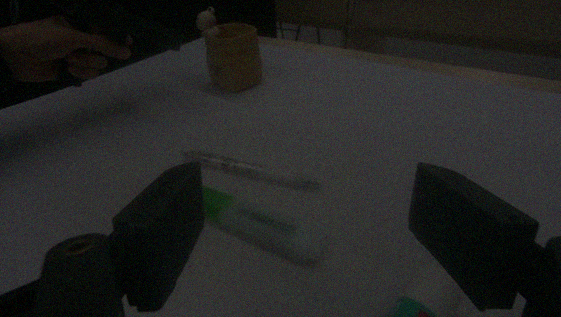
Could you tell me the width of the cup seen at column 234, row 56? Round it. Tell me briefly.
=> The real-world width of the cup seen at column 234, row 56 is close to 7cm.
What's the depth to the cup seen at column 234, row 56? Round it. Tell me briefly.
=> The cup seen at column 234, row 56 has a depth from the camera of 38cm.
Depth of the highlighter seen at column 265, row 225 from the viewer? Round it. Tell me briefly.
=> In this image, the depth of the highlighter seen at column 265, row 225 is roughly 21cm.
